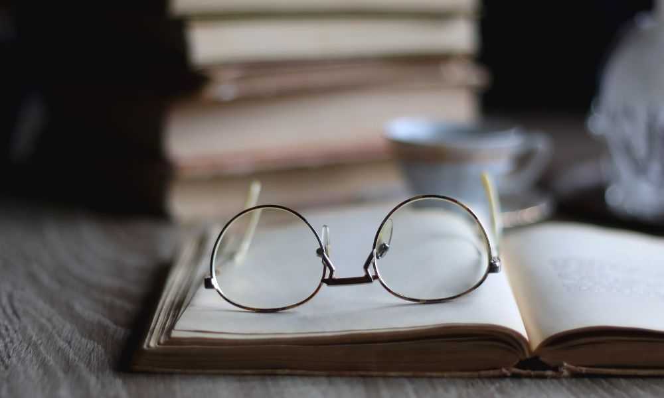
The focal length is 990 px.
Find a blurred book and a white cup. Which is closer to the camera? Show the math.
Blurred book: pixel (295, 146), depth ≈ 65.1 cm
White cup: pixel (467, 156), depth ≈ 57.1 cm
Comparison: 57.1 < 65.1
Answer: white cup
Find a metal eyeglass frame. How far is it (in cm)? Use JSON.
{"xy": [374, 252], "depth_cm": 42.9}
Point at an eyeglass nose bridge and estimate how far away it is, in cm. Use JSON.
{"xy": [349, 280], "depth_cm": 42.3}
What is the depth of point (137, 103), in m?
0.645
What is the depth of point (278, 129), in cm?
64.6
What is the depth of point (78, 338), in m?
0.430
